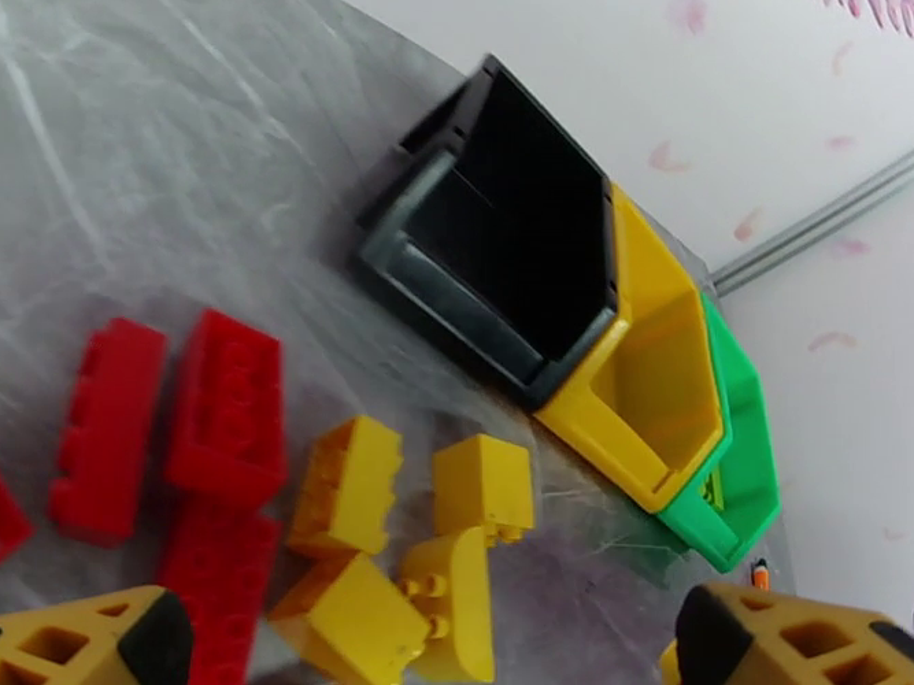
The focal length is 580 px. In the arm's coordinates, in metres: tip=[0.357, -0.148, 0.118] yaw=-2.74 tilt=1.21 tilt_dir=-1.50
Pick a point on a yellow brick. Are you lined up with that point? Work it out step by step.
Yellow brick: at (348, 622)
Going straight down, the gripper lands at: (241, 636)
Error right in the image ≈ 0.032 m
Error up in the image ≈ 0.008 m
Image right, in the arm's axes = (cos(yaw), sin(yaw)) = (cos(-2.74), sin(-2.74)) = (-0.920, -0.391)
Image up, in the arm's axes = (-sin(yaw), cos(yaw)) = (0.391, -0.920)
Move = error right × image right + error up × image up = 0.032 × (-0.920, -0.391) + 0.008 × (0.391, -0.920) = (-0.026, -0.020) m
New position = tip + move = (0.357, -0.148) + (-0.026, -0.020) = (0.331, -0.168) m
Length of the move = √((-0.026)² + (-0.020)²) = 0.033 m
Lined up (within 0.02 m)? 0.033 ≥ 0.02, so no
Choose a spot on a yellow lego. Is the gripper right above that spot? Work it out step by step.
Yellow lego: at (444, 573)
Going straight down, the gripper lands at: (241, 636)
Error right in the image ≈ 0.075 m
Error up in the image ≈ 0.032 m
Image right, in the arm's axes = (cos(yaw), sin(yaw)) = (cos(-2.74), sin(-2.74)) = (-0.920, -0.391)
Image up, in the arm's axes = (-sin(yaw), cos(yaw)) = (0.391, -0.920)
Move = error right × image right + error up × image up = 0.075 × (-0.920, -0.391) + 0.032 × (0.391, -0.920) = (-0.056, -0.059) m
New position = tip + move = (0.357, -0.148) + (-0.056, -0.059) = (0.301, -0.207) m
Length of the move = √((-0.056)² + (-0.059)²) = 0.081 m
Lined up (within 0.02 m)? 0.081 ≥ 0.02, so no
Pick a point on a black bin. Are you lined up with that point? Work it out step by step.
Black bin: at (485, 245)
Going straight down, the gripper lands at: (241, 636)
Error right in the image ≈ 0.133 m
Error up in the image ≈ 0.249 m
Image right, in the arm's axes = (cos(yaw), sin(yaw)) = (cos(-2.74), sin(-2.74)) = (-0.920, -0.391)
Image up, in the arm's axes = (-sin(yaw), cos(yaw)) = (0.391, -0.920)
Move = error right × image right + error up × image up = 0.133 × (-0.920, -0.391) + 0.249 × (0.391, -0.920) = (-0.025, -0.281) m
New position = tip + move = (0.357, -0.148) + (-0.025, -0.281) = (0.332, -0.429) m
Length of the move = √((-0.025)² + (-0.281)²) = 0.282 m
Lined up (within 0.02 m)? 0.282 ≥ 0.02, so no
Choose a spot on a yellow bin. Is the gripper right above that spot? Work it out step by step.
Yellow bin: at (661, 382)
Going straight down, the gripper lands at: (241, 636)
Error right in the image ≈ 0.267 m
Error up in the image ≈ 0.182 m
Image right, in the arm's axes = (cos(yaw), sin(yaw)) = (cos(-2.74), sin(-2.74)) = (-0.920, -0.391)
Image up, in the arm's axes = (-sin(yaw), cos(yaw)) = (0.391, -0.920)
Move = error right × image right + error up × image up = 0.267 × (-0.920, -0.391) + 0.182 × (0.391, -0.920) = (-0.174, -0.272) m
New position = tip + move = (0.357, -0.148) + (-0.174, -0.272) = (0.183, -0.420) m
Length of the move = √((-0.174)² + (-0.272)²) = 0.323 m
Lined up (within 0.02 m)? 0.323 ≥ 0.02, so no
